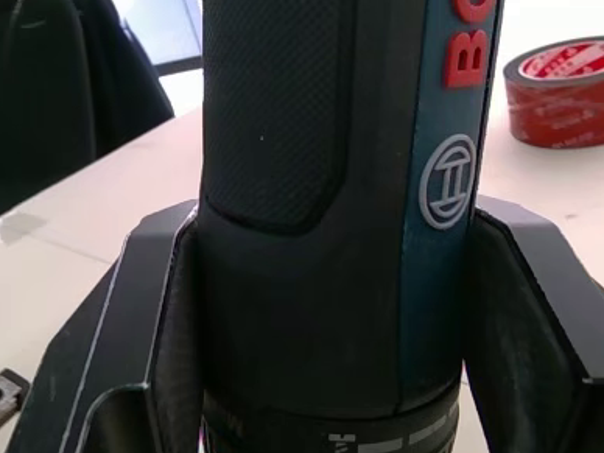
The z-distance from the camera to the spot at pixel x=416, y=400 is 80mm.
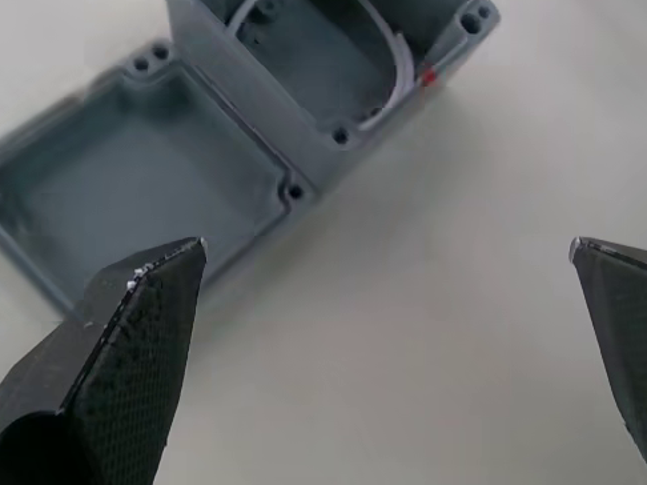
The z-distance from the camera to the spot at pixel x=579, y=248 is 98mm.
